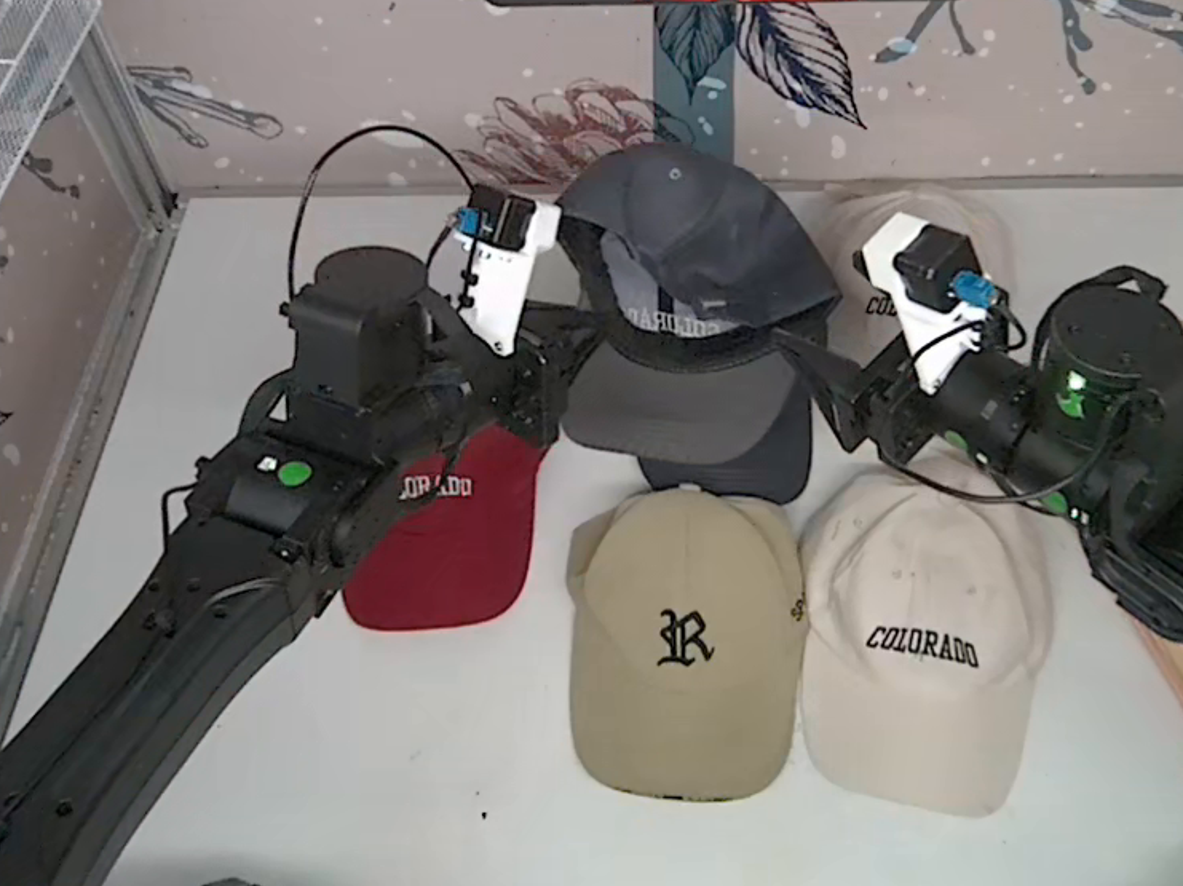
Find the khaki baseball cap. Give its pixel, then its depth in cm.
(687, 602), 86.5 cm
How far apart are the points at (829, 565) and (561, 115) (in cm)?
56.0
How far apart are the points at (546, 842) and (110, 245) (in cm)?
77.8
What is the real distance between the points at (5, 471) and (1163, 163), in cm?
118.4
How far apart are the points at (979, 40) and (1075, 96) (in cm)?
13.5
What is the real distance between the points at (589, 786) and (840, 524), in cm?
27.0
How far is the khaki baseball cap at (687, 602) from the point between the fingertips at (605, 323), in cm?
24.4
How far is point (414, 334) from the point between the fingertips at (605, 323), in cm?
18.9
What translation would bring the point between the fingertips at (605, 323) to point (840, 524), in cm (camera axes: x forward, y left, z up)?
15.2, -17.8, -16.3
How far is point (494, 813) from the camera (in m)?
0.84
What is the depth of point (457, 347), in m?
0.67
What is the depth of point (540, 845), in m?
0.83
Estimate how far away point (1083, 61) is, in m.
1.20
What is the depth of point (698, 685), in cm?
87.7
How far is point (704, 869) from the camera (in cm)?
81.3
